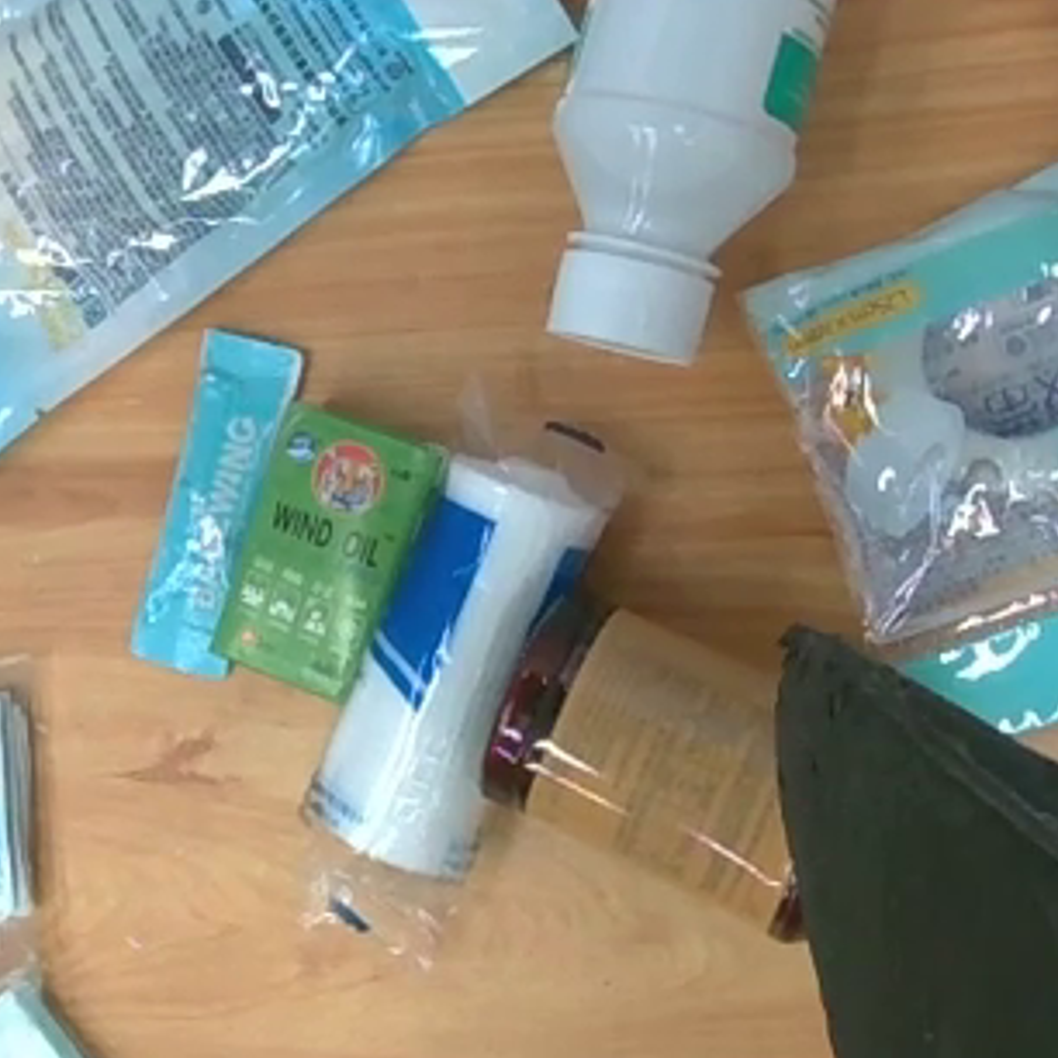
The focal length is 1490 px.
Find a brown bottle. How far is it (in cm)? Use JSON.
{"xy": [662, 755], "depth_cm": 26.1}
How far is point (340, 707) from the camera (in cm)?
30.7
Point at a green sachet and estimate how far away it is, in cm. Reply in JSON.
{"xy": [326, 548], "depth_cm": 30.9}
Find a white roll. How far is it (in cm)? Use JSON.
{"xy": [454, 651], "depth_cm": 28.6}
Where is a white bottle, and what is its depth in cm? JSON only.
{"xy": [696, 46], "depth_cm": 25.9}
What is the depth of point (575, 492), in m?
0.288
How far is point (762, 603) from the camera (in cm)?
29.7
